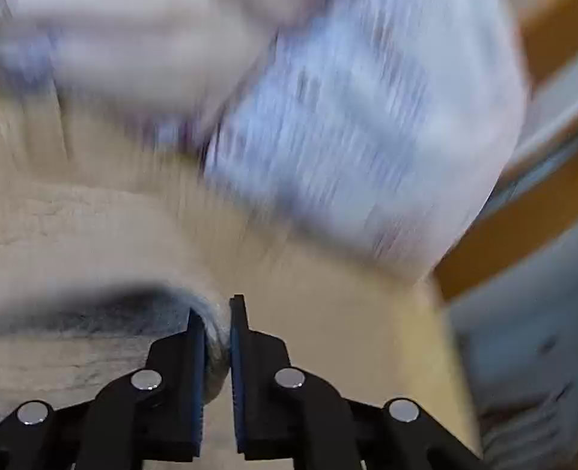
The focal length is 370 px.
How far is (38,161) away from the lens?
159 mm

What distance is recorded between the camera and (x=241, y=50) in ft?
0.760

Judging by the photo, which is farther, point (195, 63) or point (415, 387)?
point (415, 387)

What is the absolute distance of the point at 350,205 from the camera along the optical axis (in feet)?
1.066

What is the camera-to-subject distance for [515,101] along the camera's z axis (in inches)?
15.63

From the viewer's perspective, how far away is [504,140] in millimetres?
408

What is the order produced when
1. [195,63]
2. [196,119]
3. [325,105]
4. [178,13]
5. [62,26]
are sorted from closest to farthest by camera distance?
[62,26]
[178,13]
[195,63]
[196,119]
[325,105]

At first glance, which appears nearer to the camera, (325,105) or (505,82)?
(325,105)

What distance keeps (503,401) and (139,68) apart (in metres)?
4.858

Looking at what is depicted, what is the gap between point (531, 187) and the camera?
4.983ft

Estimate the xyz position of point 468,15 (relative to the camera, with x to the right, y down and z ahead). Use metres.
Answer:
(0.191, -0.209, 0.289)

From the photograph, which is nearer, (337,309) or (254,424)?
(254,424)

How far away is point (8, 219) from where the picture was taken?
0.124 m

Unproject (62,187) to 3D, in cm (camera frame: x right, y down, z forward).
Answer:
(-11.4, -2.4, 16.1)

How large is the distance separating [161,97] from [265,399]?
0.639 feet

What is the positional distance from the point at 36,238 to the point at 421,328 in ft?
1.714

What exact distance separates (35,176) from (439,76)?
1.074ft

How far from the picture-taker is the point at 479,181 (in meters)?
0.404

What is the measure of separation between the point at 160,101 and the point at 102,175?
0.198ft

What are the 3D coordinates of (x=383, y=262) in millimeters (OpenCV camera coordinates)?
(109, 31, 412)

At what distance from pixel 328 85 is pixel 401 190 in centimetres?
12.8

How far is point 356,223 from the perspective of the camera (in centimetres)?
34.3

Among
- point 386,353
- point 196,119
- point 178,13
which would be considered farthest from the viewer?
point 386,353
